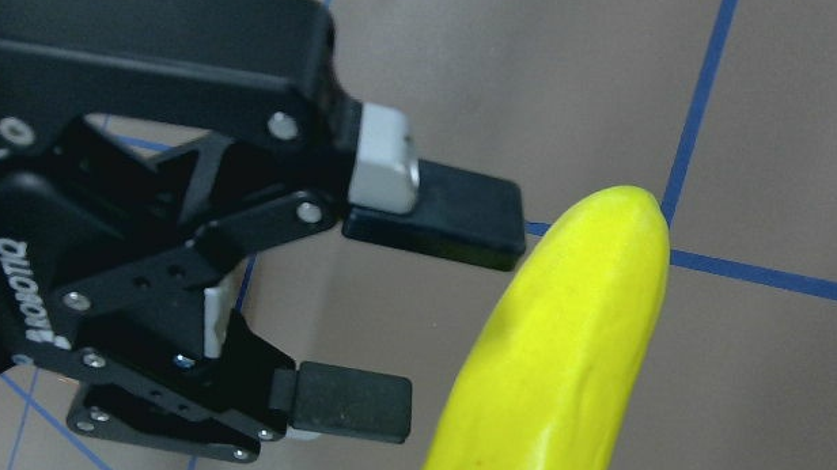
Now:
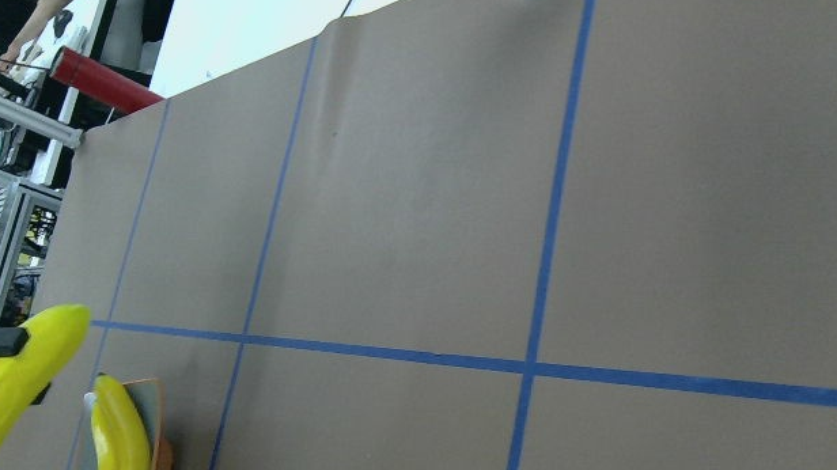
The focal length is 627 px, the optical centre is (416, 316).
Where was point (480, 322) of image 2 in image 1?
hidden
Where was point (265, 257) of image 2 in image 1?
hidden
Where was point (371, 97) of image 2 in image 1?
out of view
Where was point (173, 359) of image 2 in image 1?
hidden
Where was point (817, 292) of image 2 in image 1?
out of view
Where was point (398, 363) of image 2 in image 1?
hidden
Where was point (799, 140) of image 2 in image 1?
out of view
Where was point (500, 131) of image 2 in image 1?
out of view
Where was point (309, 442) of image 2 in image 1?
[375, 314]
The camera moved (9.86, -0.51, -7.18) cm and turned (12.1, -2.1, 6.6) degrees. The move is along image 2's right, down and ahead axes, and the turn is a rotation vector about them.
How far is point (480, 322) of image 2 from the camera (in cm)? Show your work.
Same point in image 1: hidden, so can't triangulate
Depth by eye ≈ 52.6 cm
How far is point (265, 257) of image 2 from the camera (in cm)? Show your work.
Same point in image 1: hidden, so can't triangulate
Depth by eye ≈ 76.4 cm
